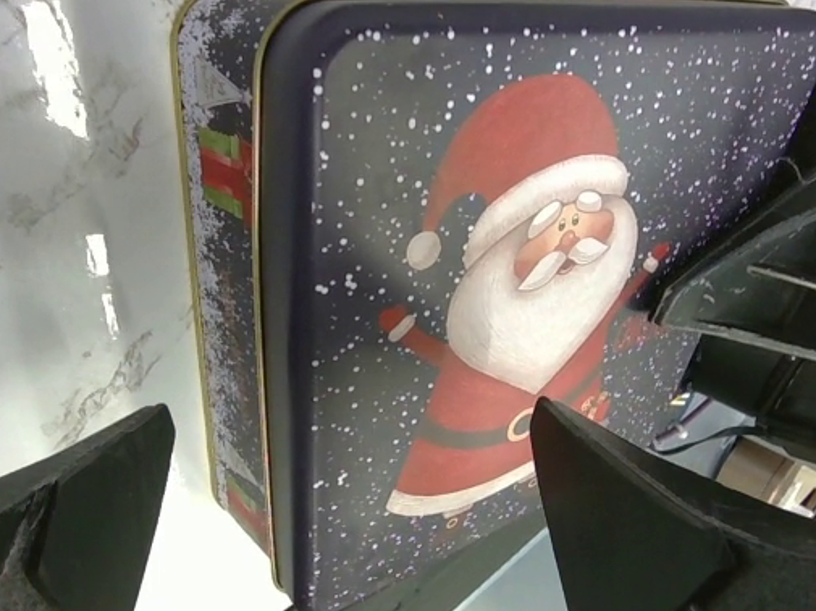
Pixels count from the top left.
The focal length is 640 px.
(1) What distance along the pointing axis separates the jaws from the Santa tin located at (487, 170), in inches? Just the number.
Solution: 1.3
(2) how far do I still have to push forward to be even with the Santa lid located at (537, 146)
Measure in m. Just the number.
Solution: 0.040
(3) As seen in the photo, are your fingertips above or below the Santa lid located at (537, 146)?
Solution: below
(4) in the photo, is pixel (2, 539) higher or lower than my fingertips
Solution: lower
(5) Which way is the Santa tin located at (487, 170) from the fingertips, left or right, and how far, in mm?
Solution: right 30
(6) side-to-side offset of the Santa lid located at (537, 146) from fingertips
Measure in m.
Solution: right 0.042
